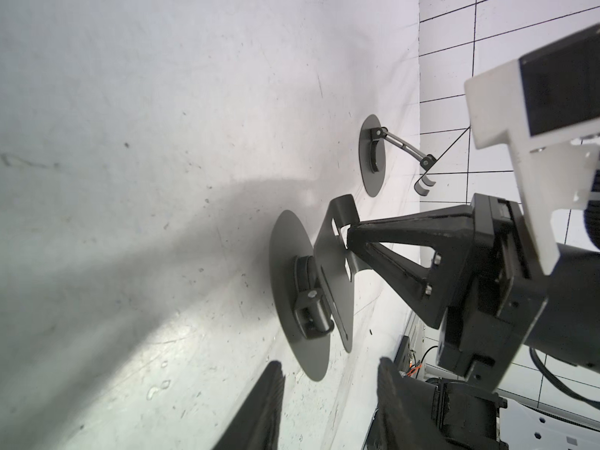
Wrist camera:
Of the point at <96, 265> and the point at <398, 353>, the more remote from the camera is the point at <398, 353>.
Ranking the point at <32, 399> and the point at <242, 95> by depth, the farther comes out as the point at <242, 95>.
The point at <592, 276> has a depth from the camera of 0.112 m.
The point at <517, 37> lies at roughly 0.399 m from the camera.
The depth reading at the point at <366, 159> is 0.265 m.
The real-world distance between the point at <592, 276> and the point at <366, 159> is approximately 0.191 m.
